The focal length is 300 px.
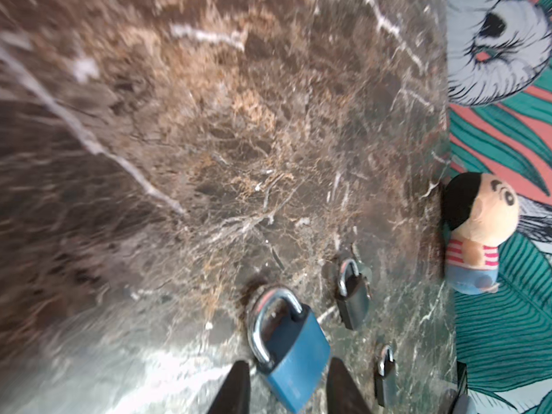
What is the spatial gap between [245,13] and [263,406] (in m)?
0.20

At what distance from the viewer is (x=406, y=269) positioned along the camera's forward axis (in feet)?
1.15

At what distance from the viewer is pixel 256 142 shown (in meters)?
0.17

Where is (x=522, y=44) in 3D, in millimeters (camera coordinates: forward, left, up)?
(478, -408, 252)

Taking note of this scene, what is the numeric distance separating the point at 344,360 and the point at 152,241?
7.50 inches

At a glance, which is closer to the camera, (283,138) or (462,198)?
(283,138)

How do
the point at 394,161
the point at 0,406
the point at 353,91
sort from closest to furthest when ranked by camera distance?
1. the point at 0,406
2. the point at 353,91
3. the point at 394,161

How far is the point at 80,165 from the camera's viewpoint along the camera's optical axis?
10.4 cm

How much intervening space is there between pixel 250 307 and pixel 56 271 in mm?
93

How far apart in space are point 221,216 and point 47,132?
0.07 metres

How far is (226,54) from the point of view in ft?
0.49

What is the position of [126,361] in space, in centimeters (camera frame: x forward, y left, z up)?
(11.7, 5.7, -5.5)

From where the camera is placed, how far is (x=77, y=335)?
10.5cm

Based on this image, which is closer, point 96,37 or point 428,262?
point 96,37

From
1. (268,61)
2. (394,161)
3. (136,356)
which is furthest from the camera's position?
(394,161)

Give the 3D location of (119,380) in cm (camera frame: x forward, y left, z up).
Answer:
(11.5, 5.9, -6.1)

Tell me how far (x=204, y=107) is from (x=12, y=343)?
10.6 cm

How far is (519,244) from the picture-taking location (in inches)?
20.62

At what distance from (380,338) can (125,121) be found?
0.29 metres

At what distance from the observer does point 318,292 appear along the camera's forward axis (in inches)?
8.39

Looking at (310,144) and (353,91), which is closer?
(310,144)

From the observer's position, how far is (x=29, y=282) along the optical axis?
0.10 meters

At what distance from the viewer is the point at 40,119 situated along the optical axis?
0.315 ft
